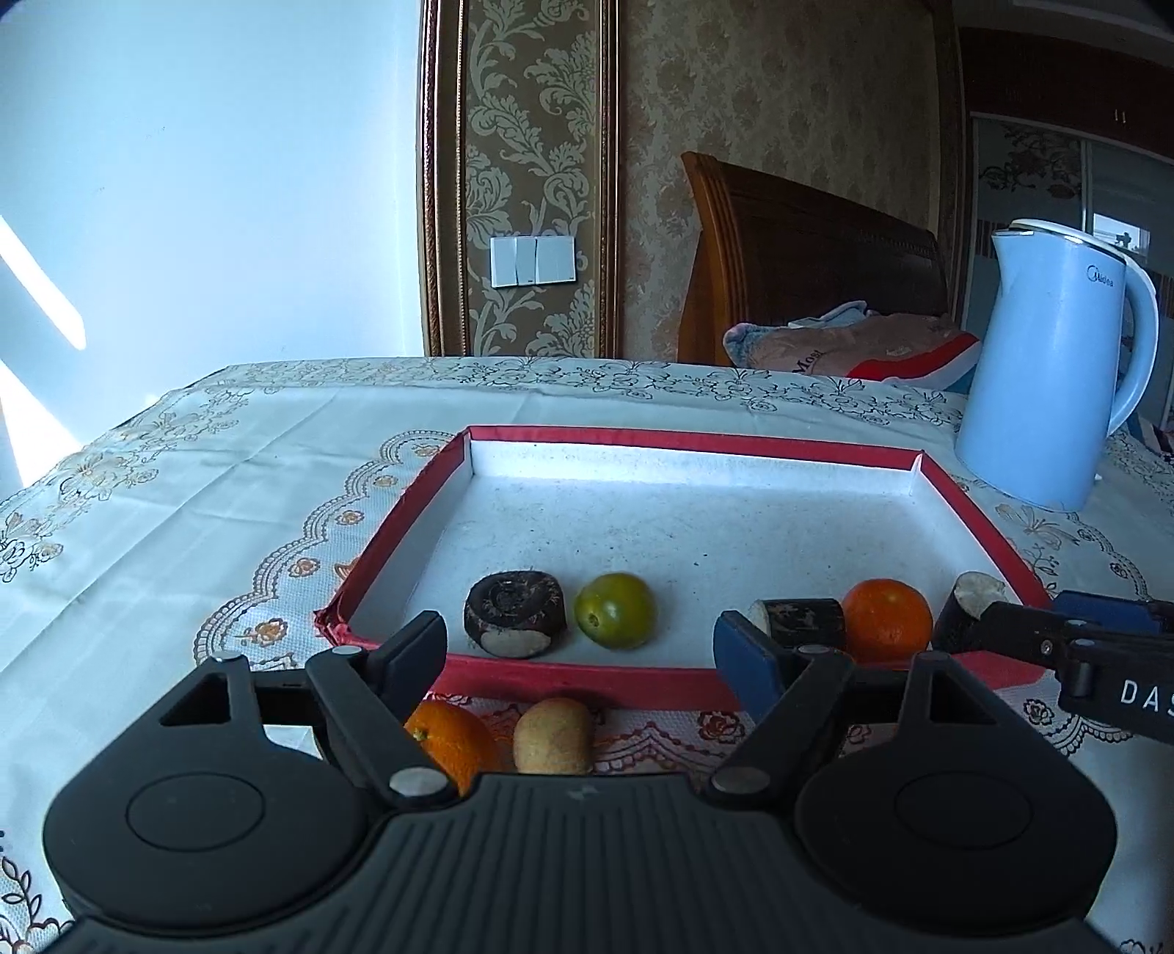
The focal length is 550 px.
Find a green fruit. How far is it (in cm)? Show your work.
Position in the image: (613, 607)
Endpoints: (574, 610), (655, 610)
Span in the image = 655 − 574 = 81 px
Physical span ≈ 3.3 cm
Depth = focal length × physical span ÷ span in the image = 550 × 3.3 ÷ 81 = 22.4 cm
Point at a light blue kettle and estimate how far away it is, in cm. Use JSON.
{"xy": [1045, 402], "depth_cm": 31.9}
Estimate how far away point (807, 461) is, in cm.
33.8
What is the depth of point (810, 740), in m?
0.07
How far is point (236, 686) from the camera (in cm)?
7.6
